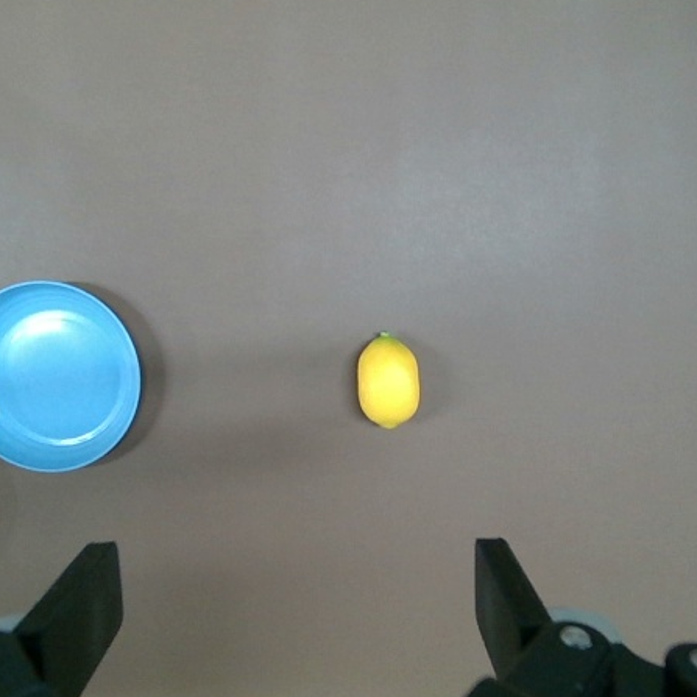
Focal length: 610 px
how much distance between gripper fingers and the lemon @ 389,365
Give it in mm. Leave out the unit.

396

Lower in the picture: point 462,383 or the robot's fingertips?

the robot's fingertips

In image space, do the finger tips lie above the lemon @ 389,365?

no

